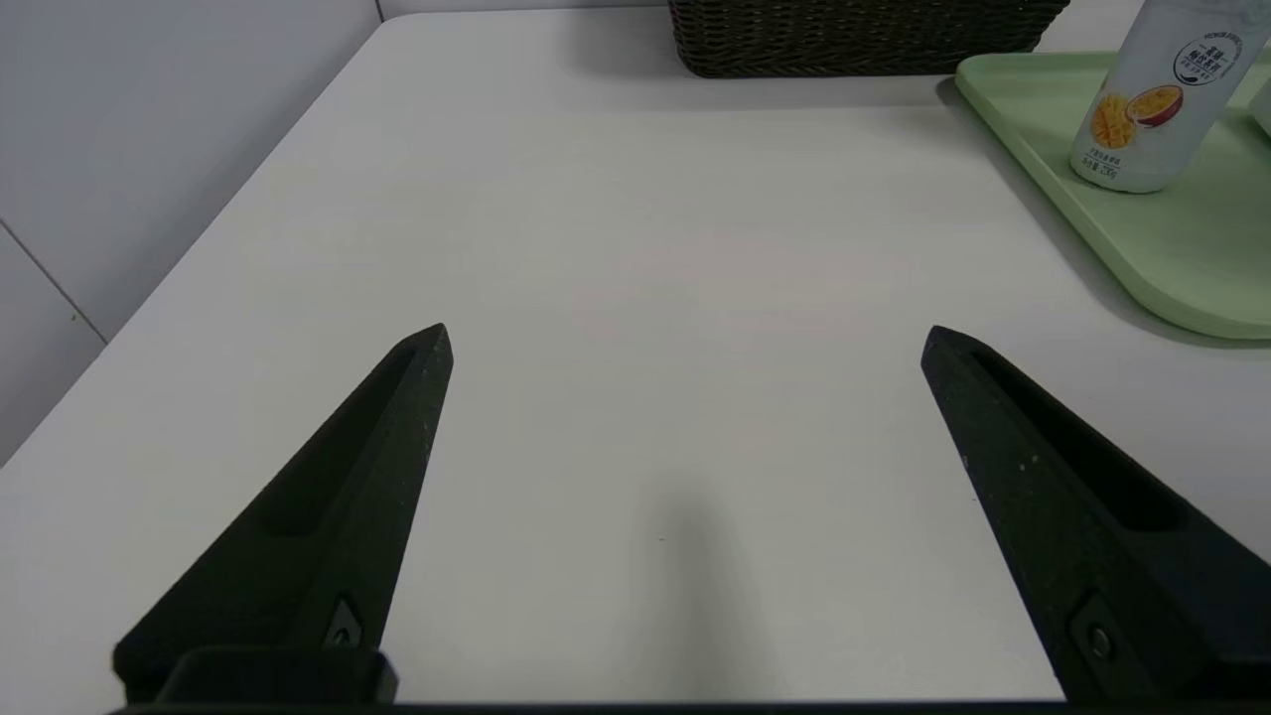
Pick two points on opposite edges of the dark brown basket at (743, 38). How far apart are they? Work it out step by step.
Real span ≈ 23.8 cm
Edge pixels: (675, 38), (1039, 38)
Span in the image = 1039 − 675 = 364 px
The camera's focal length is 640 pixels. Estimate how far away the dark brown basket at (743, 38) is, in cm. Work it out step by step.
Distance from the camera = focal length × real span / span in the image = 640 × 23.8 / 364 = 41.8 cm
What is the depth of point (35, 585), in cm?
18.7
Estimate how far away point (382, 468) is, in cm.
8.7
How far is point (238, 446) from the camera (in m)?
0.222
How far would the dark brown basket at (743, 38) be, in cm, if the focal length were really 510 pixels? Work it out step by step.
Distance from the camera = focal length × real span / span in the image = 510 × 23.8 / 364 = 33.3 cm
